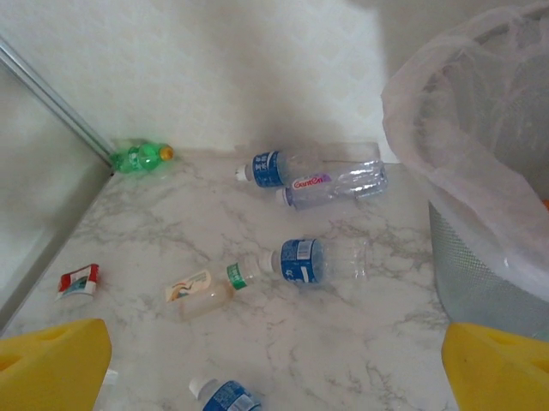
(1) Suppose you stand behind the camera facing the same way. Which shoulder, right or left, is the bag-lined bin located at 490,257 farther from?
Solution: left
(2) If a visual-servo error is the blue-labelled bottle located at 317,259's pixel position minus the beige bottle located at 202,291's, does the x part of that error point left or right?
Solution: right
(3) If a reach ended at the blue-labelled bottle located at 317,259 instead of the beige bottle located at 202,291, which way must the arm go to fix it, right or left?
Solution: left
